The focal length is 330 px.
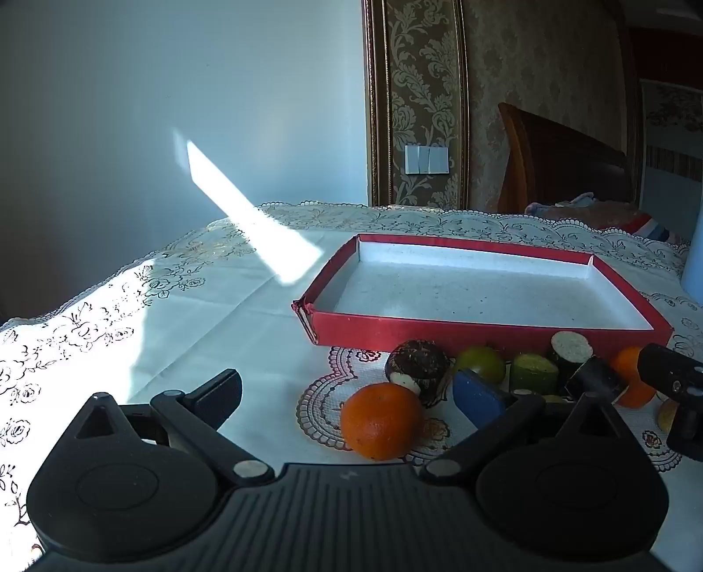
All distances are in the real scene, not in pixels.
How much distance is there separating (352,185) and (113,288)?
730 millimetres

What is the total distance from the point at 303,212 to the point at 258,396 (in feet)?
1.764

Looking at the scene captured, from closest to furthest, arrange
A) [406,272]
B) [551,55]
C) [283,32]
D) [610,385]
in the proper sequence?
[610,385] < [406,272] < [283,32] < [551,55]

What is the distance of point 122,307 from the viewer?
0.314m

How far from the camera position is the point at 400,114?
85.8 centimetres

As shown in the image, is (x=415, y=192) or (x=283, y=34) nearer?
(x=283, y=34)

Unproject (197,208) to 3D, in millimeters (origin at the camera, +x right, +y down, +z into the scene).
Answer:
(-402, -227, 798)

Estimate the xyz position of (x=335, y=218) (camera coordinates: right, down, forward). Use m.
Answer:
(-0.022, -0.145, 0.628)

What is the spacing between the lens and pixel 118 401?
0.591 ft

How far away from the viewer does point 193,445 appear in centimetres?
6.8

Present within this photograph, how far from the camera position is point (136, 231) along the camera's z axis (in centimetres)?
74.0

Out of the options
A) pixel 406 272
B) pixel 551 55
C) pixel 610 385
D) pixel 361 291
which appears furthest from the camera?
pixel 551 55

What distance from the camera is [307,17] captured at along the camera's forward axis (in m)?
0.681

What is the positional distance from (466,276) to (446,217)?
296 millimetres

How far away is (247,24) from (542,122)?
4.150 feet

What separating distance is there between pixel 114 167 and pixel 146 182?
106 millimetres

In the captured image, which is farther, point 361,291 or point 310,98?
point 310,98

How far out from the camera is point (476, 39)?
2.970ft

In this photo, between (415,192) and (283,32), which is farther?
(415,192)

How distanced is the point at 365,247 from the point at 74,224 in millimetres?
797

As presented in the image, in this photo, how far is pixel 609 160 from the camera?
5.053 feet

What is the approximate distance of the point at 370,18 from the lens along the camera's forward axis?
68.6 cm

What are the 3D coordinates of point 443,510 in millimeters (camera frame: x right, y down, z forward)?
(17, 39, 48)
